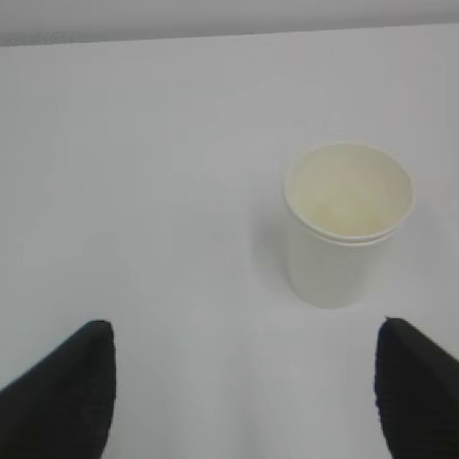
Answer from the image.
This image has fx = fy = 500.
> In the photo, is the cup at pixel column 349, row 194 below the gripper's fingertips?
No.
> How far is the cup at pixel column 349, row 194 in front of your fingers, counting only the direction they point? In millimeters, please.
The cup at pixel column 349, row 194: 192 millimeters.
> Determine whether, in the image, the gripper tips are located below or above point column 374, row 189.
In the image, the gripper tips are below point column 374, row 189.
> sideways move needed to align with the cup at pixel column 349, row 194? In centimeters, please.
Estimate: 6.5 centimeters to the right.
